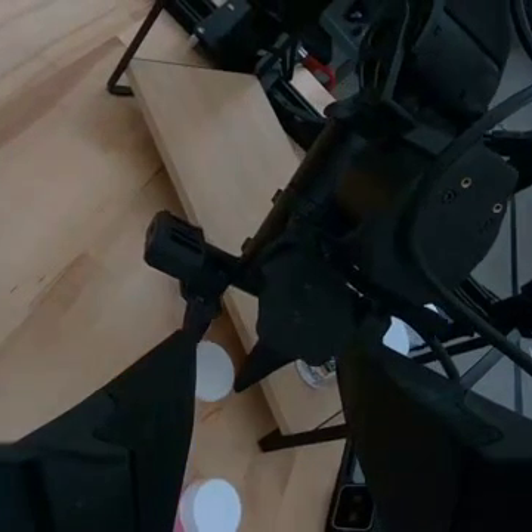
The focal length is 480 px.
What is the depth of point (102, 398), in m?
0.071
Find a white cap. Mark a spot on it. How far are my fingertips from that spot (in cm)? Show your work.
Where the fingertips would meet: at (270, 354), depth ≈ 11.0 cm
White cap: at (215, 364), depth ≈ 37.0 cm
Forward = object depth - fingertip depth = 37.0 - 11.0 = 26.0 cm
Right of the fingertips ≈ -1.9 cm
Down from the fingertips ≈ 5.3 cm
Straight-line distance = √(forward² + right² + down²) = √(26.0² + (-1.9)² + 5.3²) = 26.6 cm
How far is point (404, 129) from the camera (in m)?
0.244
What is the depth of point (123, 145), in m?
0.495
